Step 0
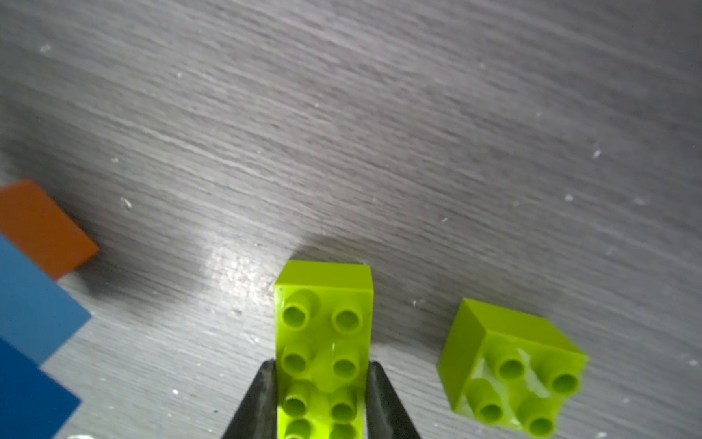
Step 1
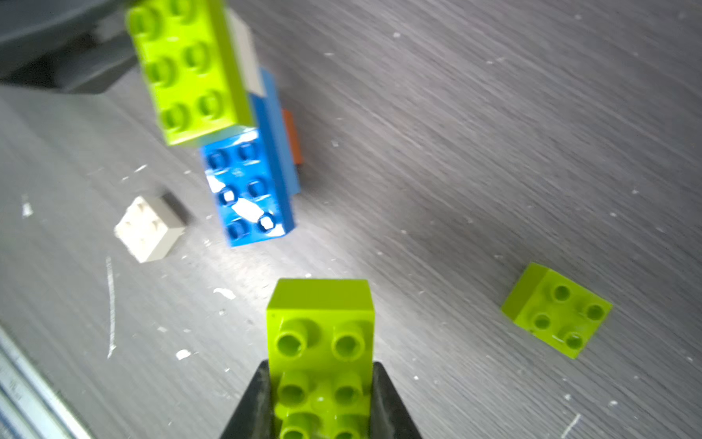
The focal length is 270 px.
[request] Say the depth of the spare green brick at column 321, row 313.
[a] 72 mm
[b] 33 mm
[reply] [a] 72 mm
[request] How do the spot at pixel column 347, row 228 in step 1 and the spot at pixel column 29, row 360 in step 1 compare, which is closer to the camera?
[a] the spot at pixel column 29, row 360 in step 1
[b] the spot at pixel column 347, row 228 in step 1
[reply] [b] the spot at pixel column 347, row 228 in step 1
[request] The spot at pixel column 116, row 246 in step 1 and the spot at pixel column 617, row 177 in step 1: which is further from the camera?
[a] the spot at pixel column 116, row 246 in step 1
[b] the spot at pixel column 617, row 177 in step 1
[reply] [a] the spot at pixel column 116, row 246 in step 1
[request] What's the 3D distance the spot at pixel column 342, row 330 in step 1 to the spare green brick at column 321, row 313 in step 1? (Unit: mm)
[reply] 7 mm
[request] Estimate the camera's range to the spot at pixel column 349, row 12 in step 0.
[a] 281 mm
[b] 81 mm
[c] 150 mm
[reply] [b] 81 mm
